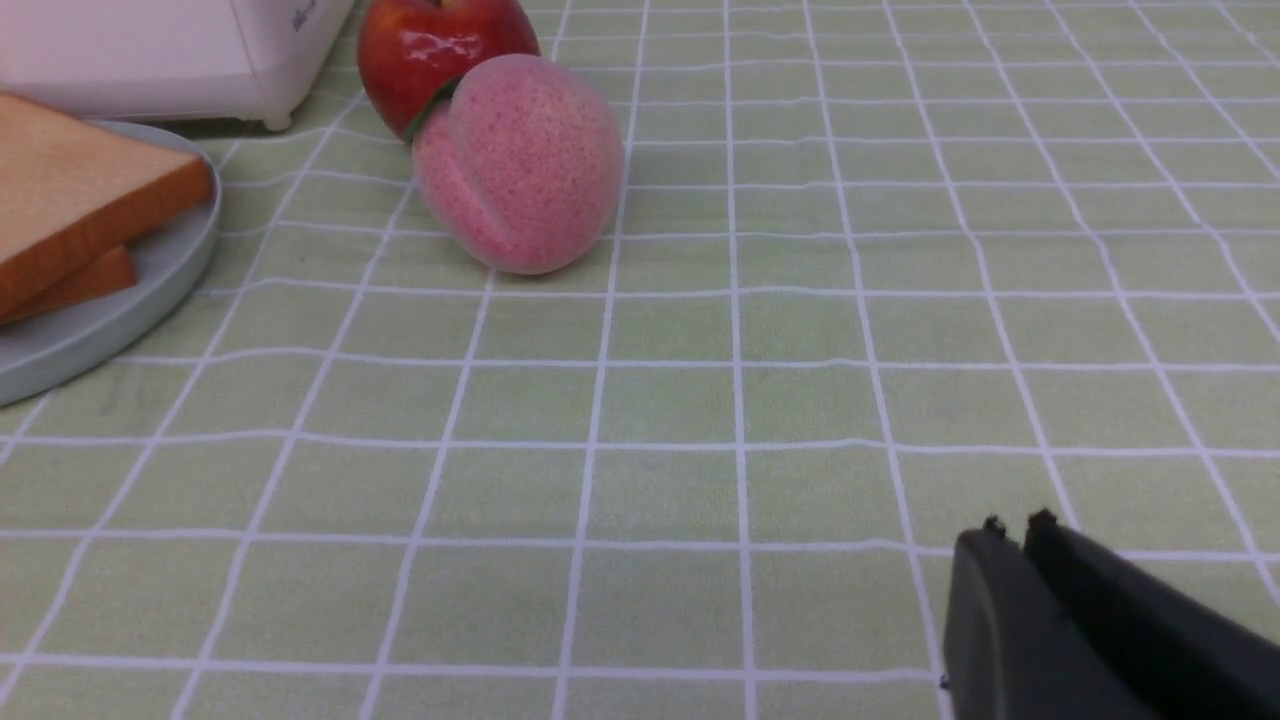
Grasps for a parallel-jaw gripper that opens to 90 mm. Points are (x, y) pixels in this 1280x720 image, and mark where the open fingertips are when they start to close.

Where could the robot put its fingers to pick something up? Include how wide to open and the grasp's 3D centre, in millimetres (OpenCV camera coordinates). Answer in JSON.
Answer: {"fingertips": [[398, 141], [631, 146]], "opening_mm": 90, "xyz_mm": [-55, -89, 347]}

